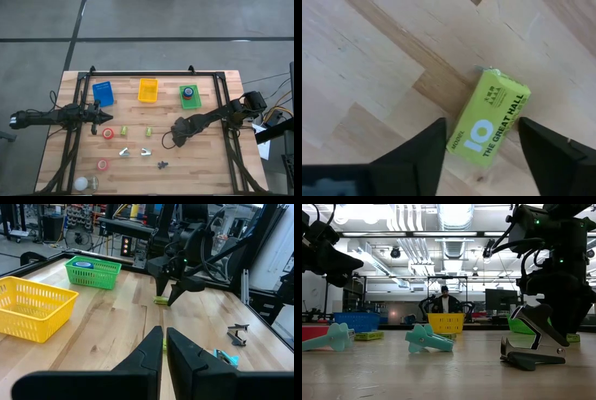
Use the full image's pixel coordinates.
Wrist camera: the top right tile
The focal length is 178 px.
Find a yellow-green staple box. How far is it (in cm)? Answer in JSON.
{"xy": [490, 117], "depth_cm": 9.2}
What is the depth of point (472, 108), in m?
0.092
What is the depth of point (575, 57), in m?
0.099
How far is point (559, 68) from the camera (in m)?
0.101
